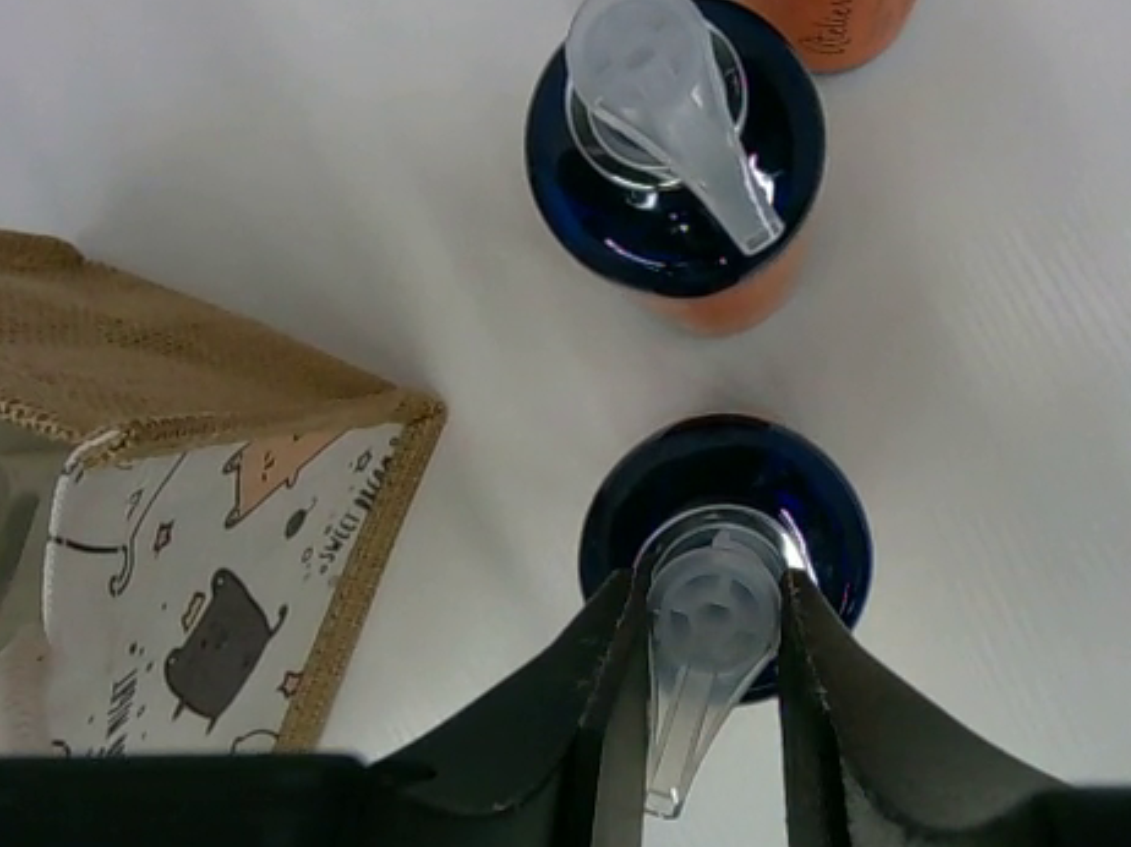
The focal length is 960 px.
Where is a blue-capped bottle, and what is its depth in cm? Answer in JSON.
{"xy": [676, 128], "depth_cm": 13.0}
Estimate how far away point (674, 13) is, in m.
0.128
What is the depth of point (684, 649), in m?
0.140
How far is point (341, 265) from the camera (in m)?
0.313
